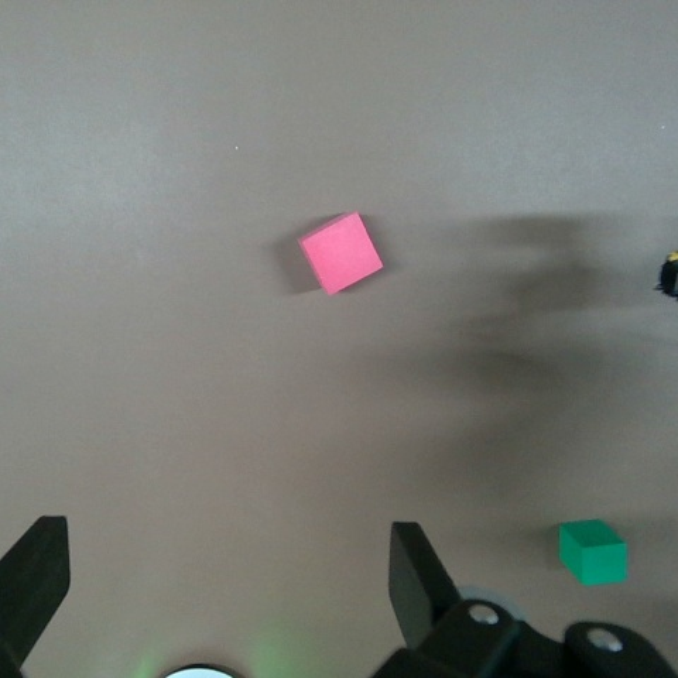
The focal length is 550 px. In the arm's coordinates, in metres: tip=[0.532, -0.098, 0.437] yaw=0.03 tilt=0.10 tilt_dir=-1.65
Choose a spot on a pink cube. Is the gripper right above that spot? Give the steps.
Pink cube: pixel (339, 250)
Where the gripper would land: (259, 325)
Offset right in the image ~ 0.080 m
Offset up in the image ~ 0.081 m
Image right, in the arm's axes = (cos(yaw), sin(yaw)) = (cos(0.03), sin(0.03)) = (1.000, 0.030)
Image up, in the arm's axes = (-sin(yaw), cos(yaw)) = (-0.030, 1.000)
Move = offset right * image right + offset up * image up = 0.080 * (1.000, 0.030) + 0.081 * (-0.030, 1.000) = (0.078, 0.083) m
Target = tip + move = (0.532, -0.098) + (0.078, 0.083) = (0.610, -0.015) m
Distance to move = sqrt(0.078**2 + 0.083**2) = 0.114 m
Lined up (within 0.02 m)? 0.114 >= 0.02, so no
